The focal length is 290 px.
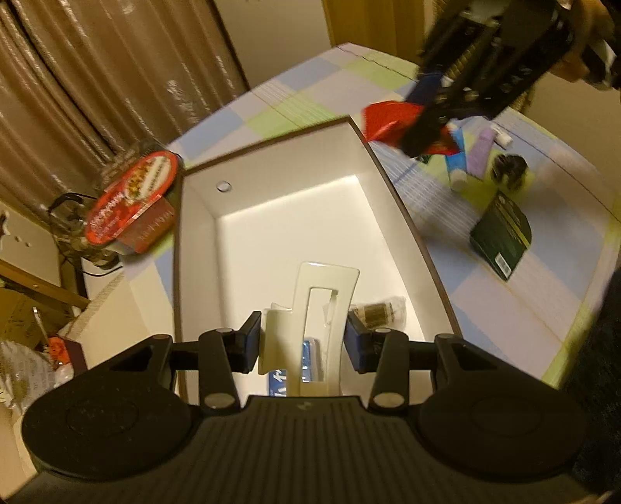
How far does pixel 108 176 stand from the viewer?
450 mm

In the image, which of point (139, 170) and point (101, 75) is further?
point (101, 75)

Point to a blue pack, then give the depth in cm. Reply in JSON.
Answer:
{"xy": [278, 381], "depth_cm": 28.4}

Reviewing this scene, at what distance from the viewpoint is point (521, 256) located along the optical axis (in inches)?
12.44

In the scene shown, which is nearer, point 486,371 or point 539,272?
point 486,371

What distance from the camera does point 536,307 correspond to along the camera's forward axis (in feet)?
0.922

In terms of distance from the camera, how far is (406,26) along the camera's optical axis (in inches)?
31.78

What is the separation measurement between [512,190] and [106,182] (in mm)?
705

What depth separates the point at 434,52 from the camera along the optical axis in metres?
0.163

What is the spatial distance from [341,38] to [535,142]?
0.630m

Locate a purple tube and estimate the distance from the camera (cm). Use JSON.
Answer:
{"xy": [479, 151], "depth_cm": 39.5}

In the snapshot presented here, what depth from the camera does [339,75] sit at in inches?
23.62

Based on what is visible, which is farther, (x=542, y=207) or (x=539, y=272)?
(x=542, y=207)

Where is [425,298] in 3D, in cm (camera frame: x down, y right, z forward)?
(4.8, 11.6, 26.6)

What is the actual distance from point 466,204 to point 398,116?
0.269 metres

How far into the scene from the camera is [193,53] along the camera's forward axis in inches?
44.35

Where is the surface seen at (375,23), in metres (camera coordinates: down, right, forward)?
(-0.753, 0.228, 0.728)

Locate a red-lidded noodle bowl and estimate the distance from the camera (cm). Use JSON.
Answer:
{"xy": [131, 197], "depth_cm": 39.4}

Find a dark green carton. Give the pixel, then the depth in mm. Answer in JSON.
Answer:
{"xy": [500, 232], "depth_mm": 317}

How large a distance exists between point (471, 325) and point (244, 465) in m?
0.329

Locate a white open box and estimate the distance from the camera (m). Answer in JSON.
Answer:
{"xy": [294, 170], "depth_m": 0.401}

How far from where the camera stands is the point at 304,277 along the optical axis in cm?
14.1
